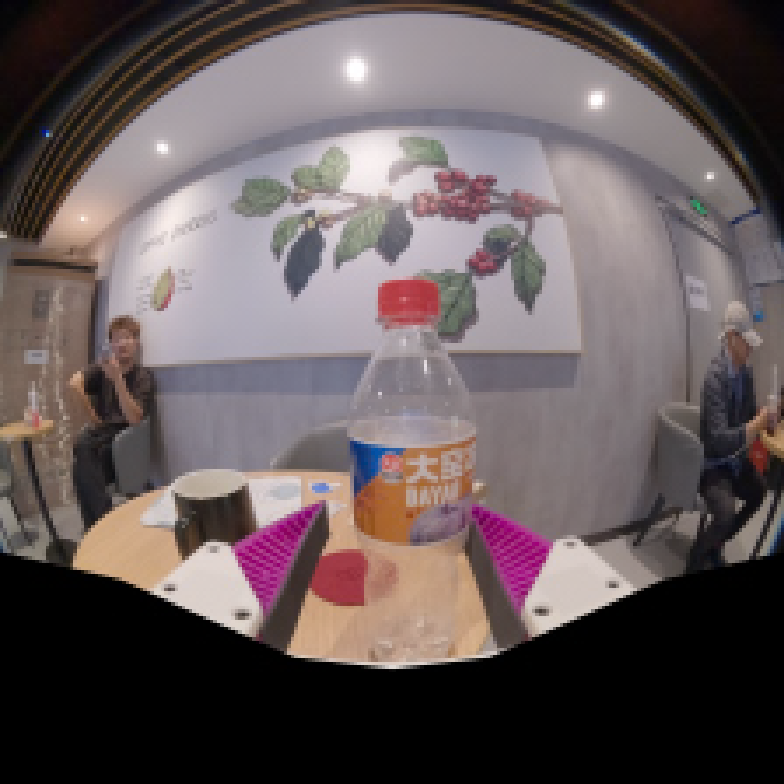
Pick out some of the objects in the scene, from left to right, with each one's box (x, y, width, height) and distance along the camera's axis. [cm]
- white paper: [140, 476, 161, 52]; 44.3 cm
- black mug: [172, 469, 87, 91]; 23.3 cm
- coffee plant wall picture: [231, 136, 333, 207]; 123.1 cm
- gray chair: [270, 420, 80, 52]; 113.1 cm
- red round coaster: [312, 550, 56, 56]; 26.2 cm

